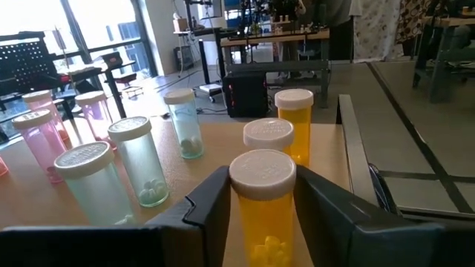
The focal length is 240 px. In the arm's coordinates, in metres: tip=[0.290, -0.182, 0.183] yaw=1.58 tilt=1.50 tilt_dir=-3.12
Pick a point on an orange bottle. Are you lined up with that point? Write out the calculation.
Orange bottle: pixel (261, 205)
Spot straight below the gripper: (265, 174)
Gap right in the image: about -0.003 m
Gap up in the image: about -0.021 m
Image right, in the arm's axes = (cos(yaw), sin(yaw)) = (cos(1.58), sin(1.58)) = (-0.009, 1.000)
Image up, in the arm's axes = (-sin(yaw), cos(yaw)) = (-1.000, -0.009)
Move = gap right * image right + gap up * image up = -0.003 * (-0.009, 1.000) + (-0.021) * (-1.000, -0.009) = (0.021, -0.003) m
New position = tip + move = (0.290, -0.182) + (0.021, -0.003) = (0.311, -0.185) m
Length of the move = sqrt(0.021^2 + (-0.003)^2) = 0.021 m
Lined up (within 0.02 m)? 0.021 >= 0.02, so no
